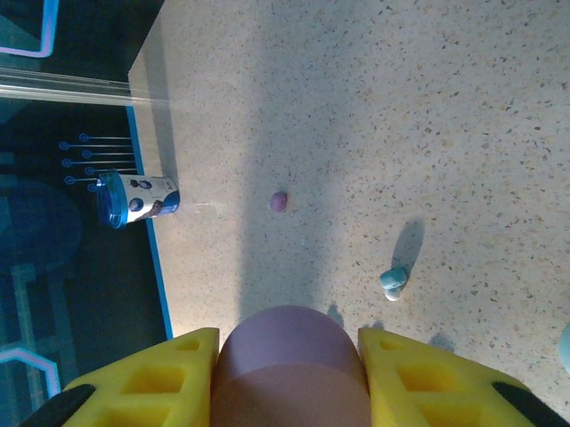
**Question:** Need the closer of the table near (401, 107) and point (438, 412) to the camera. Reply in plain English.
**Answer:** Point (438, 412) is nearer.

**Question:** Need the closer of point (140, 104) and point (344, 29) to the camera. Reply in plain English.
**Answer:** Point (344, 29) is nearer.

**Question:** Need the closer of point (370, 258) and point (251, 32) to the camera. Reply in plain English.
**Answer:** Point (370, 258) is nearer.

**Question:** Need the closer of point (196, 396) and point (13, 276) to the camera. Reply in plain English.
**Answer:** Point (196, 396) is nearer.

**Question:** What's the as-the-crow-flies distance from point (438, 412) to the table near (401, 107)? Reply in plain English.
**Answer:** 23.5 cm

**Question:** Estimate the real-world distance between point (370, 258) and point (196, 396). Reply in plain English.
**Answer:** About 24.4 cm apart.

